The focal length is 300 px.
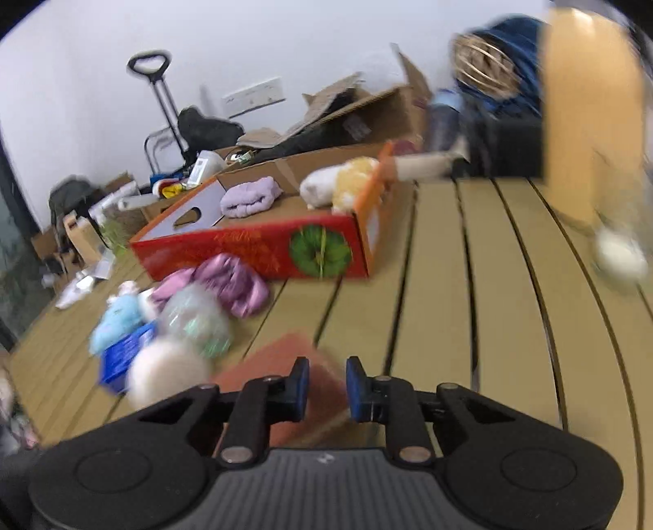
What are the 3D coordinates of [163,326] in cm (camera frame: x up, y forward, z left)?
(-2.6, 22.0, 13.3)

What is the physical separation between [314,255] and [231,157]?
0.63 m

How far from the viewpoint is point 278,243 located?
25.9 cm

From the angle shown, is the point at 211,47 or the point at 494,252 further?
the point at 211,47

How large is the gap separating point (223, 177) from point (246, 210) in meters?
0.10

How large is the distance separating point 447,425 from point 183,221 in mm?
465

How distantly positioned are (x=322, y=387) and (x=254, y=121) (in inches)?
43.00

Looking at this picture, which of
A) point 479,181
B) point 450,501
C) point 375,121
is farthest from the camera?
point 375,121

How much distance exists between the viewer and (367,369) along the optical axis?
0.642 ft

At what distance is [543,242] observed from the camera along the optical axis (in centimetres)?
23.9

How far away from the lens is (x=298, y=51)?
736 millimetres

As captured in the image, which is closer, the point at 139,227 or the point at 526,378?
the point at 526,378

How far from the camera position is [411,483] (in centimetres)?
4.8

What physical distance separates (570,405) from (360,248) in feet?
0.63

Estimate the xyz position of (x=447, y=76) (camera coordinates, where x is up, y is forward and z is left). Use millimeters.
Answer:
(639, 670, -353)

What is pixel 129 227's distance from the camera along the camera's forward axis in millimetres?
579

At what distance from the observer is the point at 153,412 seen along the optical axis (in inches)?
2.69

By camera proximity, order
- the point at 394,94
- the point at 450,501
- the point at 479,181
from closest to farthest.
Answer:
the point at 450,501, the point at 479,181, the point at 394,94

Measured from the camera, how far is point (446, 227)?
0.980ft

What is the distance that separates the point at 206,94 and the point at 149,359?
3.739 feet

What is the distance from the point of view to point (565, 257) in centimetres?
21.6

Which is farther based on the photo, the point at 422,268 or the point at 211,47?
the point at 211,47

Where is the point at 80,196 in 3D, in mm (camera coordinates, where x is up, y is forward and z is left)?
(515, 1139, 1298)
